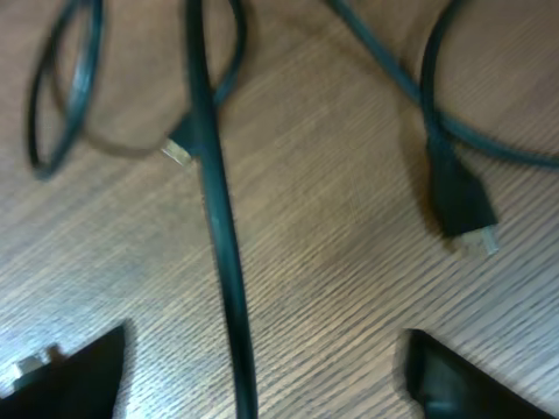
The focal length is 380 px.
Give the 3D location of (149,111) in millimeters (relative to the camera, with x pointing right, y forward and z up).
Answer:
(-64, 183, 48)

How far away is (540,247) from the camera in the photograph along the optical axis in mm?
160

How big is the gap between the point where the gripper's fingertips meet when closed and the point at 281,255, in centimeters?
7.6

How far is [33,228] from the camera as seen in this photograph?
0.181 meters

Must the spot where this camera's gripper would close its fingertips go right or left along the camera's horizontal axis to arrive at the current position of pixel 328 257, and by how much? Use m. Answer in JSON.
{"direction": "right", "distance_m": 0.024}

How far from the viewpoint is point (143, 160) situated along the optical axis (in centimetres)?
18.0

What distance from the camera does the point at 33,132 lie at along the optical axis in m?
0.188

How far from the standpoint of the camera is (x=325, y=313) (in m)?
0.164

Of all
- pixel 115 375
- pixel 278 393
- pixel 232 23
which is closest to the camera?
pixel 115 375

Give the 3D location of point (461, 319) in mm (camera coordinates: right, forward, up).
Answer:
(76, 159, -46)

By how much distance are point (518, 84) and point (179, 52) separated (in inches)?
6.21

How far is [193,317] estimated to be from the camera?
0.555 ft

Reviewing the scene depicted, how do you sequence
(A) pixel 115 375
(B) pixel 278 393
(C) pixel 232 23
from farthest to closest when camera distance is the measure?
(C) pixel 232 23 > (B) pixel 278 393 > (A) pixel 115 375

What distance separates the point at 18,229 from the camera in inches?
7.17

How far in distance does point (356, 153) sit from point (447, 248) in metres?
0.057

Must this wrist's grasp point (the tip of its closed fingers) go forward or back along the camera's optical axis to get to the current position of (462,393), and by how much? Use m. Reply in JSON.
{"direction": "back", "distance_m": 0.026}

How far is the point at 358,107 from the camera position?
0.569ft

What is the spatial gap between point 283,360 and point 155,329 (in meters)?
0.059

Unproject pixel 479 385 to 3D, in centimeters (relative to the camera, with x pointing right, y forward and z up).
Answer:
(3.5, 6.6, -3.1)

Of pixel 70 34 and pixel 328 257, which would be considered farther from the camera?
pixel 70 34

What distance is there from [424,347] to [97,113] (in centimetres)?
17.8

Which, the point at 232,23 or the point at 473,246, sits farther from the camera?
the point at 232,23

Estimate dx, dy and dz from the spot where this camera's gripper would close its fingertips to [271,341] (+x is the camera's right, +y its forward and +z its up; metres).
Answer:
(-0.001, 0.070, -0.023)

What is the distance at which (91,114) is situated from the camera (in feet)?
0.609

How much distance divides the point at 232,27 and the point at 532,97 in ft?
0.463

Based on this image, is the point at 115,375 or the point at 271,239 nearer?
the point at 115,375

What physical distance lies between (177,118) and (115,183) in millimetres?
43
